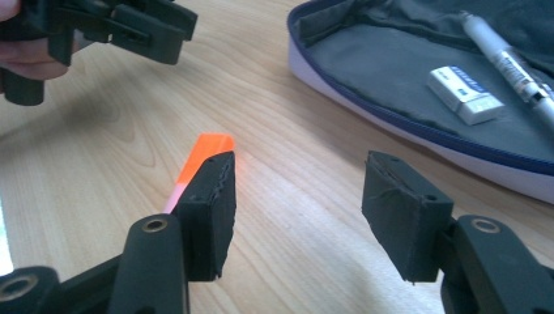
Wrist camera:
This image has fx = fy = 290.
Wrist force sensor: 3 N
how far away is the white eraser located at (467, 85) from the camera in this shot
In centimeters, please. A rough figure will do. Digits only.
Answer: 17
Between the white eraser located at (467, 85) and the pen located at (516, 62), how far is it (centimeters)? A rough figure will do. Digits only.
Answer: 3
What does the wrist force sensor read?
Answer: 3 N
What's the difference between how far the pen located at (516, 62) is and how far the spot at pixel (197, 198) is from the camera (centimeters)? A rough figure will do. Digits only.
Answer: 10
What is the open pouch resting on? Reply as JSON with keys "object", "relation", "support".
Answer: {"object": "open pouch", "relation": "on", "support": "wooden table"}
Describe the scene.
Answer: A gripper's two black jaws are open over a light wood-grain surface, with an orange and pink object beside the left jaw. At the upper right is an open case with a dark lining, holding an eraser and a marker-like pen. Part of a hand and another black gripper-like device show at the upper left.
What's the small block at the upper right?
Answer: A white-and-blue eraser
